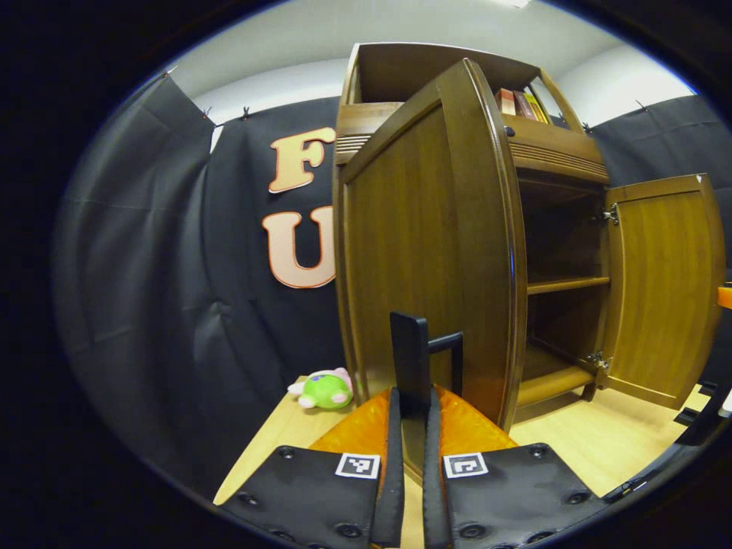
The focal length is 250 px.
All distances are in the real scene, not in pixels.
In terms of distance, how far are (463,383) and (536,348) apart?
70.7cm

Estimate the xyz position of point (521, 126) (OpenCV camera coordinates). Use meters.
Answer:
(0.278, -0.330, 0.315)

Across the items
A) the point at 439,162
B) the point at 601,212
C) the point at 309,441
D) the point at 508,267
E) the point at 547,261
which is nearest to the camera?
the point at 508,267

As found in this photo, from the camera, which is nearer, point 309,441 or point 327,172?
point 309,441

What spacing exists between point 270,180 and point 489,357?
1.012 m

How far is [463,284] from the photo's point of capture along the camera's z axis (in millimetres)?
137

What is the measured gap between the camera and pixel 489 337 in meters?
0.116

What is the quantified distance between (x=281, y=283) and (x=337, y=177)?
25.80 inches

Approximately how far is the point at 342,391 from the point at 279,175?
2.944 ft

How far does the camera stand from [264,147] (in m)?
0.881

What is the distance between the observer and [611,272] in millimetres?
320

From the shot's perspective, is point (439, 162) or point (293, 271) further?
point (293, 271)

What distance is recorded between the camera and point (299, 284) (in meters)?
0.908

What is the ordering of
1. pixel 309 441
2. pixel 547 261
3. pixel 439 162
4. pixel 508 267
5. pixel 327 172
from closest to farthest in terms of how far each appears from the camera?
1. pixel 508 267
2. pixel 439 162
3. pixel 309 441
4. pixel 547 261
5. pixel 327 172

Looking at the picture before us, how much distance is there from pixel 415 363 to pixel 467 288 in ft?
0.191

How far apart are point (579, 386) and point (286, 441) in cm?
71.9

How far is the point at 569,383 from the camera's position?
367 millimetres

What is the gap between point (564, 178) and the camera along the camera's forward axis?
0.313 metres

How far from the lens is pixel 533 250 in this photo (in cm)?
64.2

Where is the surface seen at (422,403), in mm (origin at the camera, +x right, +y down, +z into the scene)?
(26, 74, 104)

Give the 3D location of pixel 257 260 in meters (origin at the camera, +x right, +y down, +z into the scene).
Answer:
(-0.435, -0.063, 0.903)

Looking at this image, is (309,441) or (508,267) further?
(309,441)

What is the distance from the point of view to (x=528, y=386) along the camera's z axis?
41.3 cm
